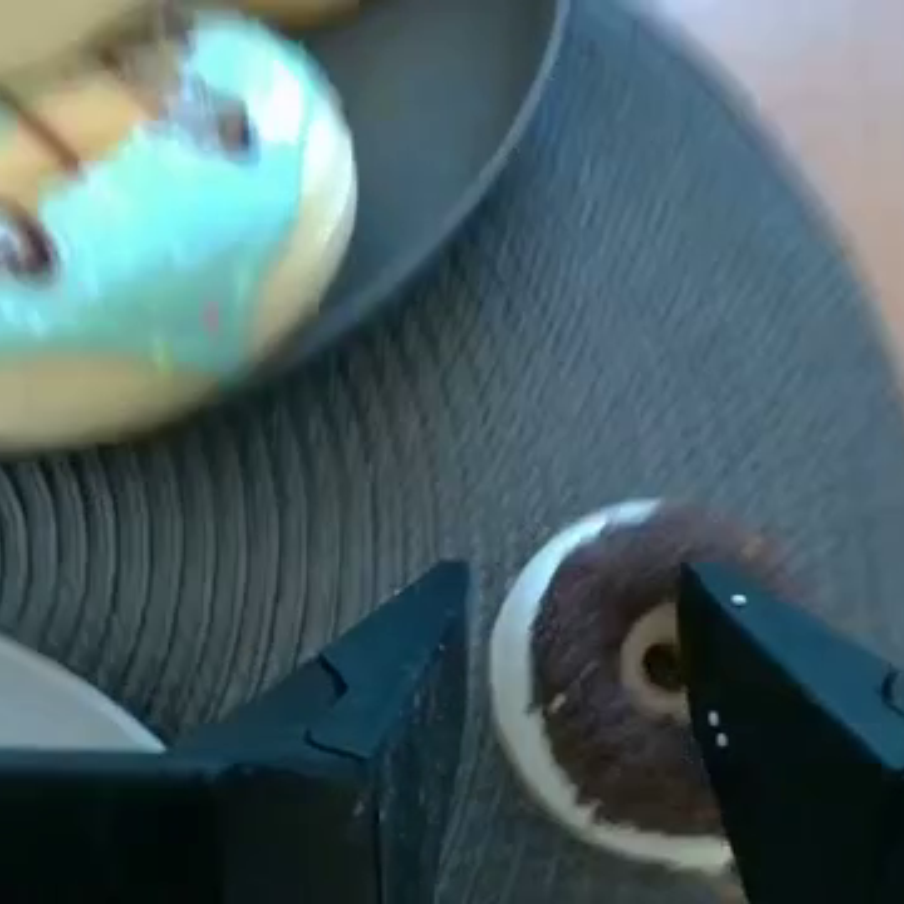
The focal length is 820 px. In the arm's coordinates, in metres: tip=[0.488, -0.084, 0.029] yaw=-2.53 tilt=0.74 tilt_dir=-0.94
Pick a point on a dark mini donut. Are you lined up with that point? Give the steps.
Dark mini donut: at (611, 691)
Going straight down, the gripper lands at: (559, 610)
Error right in the image ≈ 0.006 m
Error up in the image ≈ -0.012 m
Image right, in the arm's axes = (cos(yaw), sin(yaw)) = (cos(-2.53), sin(-2.53)) = (-0.819, -0.574)
Image up, in the arm's axes = (-sin(yaw), cos(yaw)) = (0.574, -0.819)
Move = error right × image right + error up × image up = 0.006 × (-0.819, -0.574) + (-0.012) × (0.574, -0.819) = (-0.012, 0.006) m
Target = tip + move = (0.488, -0.084) + (-0.012, 0.006) = (0.476, -0.078) m
Distance to move = √((-0.012)² + 0.006²) = 0.013 m
Lined up (within 0.02 m)? 0.013 < 0.02, so yes
